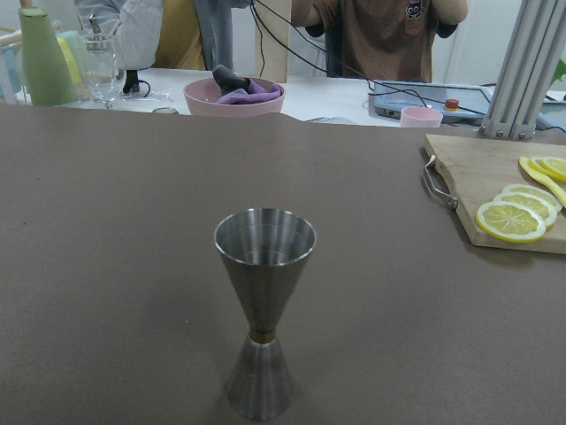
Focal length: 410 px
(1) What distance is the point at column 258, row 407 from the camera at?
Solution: approx. 0.240 meters
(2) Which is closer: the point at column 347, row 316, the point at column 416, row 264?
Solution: the point at column 347, row 316
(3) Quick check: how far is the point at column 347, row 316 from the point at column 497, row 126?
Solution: approx. 0.441 meters
